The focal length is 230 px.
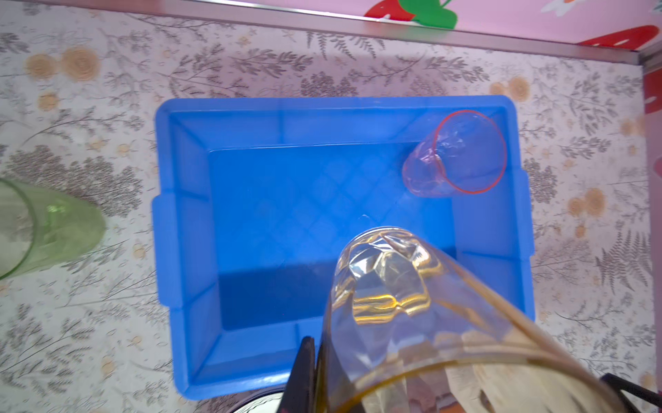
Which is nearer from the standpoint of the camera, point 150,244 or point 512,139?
point 512,139

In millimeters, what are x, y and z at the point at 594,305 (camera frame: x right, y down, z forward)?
(453, 136, 383)

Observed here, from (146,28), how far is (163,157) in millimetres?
213

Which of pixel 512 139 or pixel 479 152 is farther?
pixel 479 152

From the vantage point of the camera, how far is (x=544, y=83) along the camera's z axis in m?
0.38

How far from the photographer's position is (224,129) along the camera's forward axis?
243 millimetres

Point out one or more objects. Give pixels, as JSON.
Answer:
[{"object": "green glass", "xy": [50, 229]}]

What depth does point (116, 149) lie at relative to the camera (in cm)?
28.3

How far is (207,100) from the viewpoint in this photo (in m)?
0.21

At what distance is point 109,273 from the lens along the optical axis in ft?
0.92

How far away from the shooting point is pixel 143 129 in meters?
0.29

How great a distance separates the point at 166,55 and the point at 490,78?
18.36 inches

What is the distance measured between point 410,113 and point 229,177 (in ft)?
0.73

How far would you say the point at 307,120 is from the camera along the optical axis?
0.794 feet

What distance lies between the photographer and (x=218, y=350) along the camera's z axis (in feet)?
0.83

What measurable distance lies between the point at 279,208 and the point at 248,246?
0.06 m

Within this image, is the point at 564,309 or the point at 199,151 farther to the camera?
the point at 564,309

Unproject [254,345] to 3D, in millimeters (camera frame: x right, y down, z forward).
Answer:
(-74, 133, 255)
